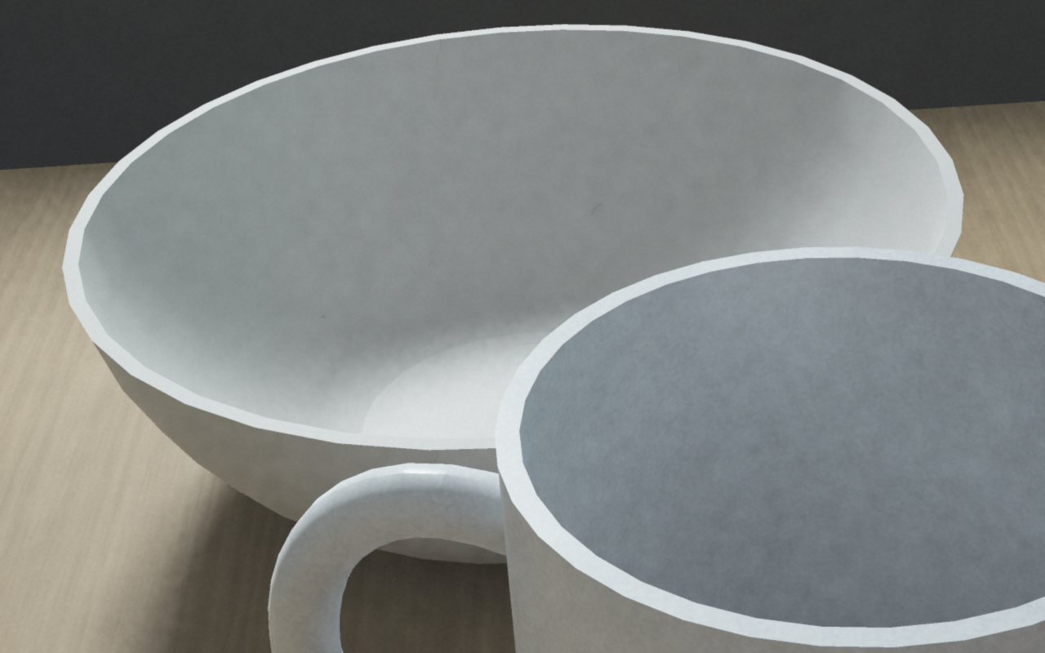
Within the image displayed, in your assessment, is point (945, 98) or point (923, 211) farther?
point (945, 98)

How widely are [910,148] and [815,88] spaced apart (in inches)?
1.43

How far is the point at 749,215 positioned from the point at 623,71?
47 millimetres

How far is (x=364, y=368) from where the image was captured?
1.363 feet

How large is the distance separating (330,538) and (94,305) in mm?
124

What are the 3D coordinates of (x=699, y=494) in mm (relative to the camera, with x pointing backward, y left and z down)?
(-276, -26, 25)

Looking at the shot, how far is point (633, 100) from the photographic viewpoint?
1.438 ft

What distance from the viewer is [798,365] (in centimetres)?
26.8

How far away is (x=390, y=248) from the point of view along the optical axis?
43.6 cm

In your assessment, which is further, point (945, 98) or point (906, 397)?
point (945, 98)

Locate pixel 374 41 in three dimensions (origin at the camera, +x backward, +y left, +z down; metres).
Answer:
(-0.631, 0.050, -0.097)

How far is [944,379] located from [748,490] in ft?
0.113

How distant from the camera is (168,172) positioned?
0.403 metres

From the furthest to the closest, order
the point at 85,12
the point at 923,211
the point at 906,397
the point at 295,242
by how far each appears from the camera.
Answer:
the point at 85,12, the point at 295,242, the point at 923,211, the point at 906,397

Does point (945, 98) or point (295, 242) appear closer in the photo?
point (295, 242)

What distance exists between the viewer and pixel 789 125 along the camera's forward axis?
41.7 centimetres

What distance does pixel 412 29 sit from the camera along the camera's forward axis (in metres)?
0.629

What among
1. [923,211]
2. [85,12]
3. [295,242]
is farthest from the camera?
[85,12]

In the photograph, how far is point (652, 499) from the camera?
0.890 feet

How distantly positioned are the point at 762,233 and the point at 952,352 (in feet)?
0.526

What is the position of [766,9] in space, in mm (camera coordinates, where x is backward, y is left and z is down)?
(-626, -82, -106)

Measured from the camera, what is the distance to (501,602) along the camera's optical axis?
35.1 centimetres

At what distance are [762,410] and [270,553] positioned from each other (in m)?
0.134
